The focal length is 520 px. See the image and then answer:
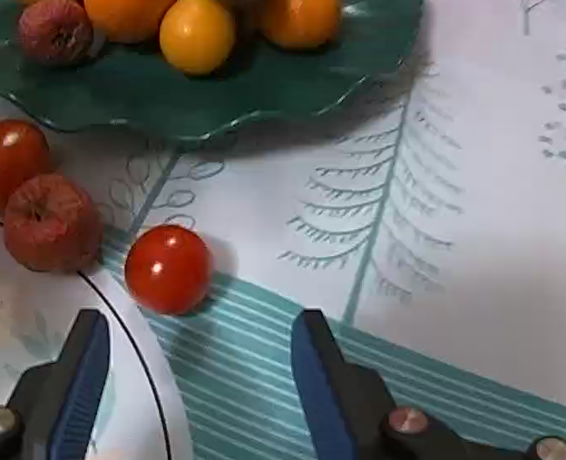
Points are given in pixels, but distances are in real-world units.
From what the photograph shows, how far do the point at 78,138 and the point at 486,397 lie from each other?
7.15 inches

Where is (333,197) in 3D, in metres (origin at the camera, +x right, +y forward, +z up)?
(0.019, 0.191, 0.012)

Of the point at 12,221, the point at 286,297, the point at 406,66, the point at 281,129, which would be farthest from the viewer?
the point at 406,66

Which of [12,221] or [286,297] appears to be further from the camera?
[286,297]

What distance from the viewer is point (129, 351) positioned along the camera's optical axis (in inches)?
6.05

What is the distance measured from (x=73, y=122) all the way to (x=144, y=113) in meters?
0.03

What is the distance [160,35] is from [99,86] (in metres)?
0.03

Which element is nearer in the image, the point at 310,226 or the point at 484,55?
the point at 310,226

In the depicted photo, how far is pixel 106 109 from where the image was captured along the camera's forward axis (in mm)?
181

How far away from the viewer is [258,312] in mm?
166

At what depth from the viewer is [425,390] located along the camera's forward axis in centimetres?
16.0

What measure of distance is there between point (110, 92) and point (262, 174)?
0.07m

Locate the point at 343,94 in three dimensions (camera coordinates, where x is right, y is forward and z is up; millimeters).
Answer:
(23, 181, 49)

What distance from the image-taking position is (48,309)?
15.6 cm

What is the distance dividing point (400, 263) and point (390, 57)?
0.08 m

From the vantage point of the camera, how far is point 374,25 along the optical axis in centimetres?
21.9

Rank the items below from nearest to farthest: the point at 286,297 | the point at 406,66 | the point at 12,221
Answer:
1. the point at 12,221
2. the point at 286,297
3. the point at 406,66

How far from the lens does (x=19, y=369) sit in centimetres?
14.4

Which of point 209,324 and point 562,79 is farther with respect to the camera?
point 562,79

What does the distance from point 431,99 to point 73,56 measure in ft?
0.52

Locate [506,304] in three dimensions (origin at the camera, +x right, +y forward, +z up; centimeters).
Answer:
(8.5, 17.9, -2.9)

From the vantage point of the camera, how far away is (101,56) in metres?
0.20

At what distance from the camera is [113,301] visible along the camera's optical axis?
161mm
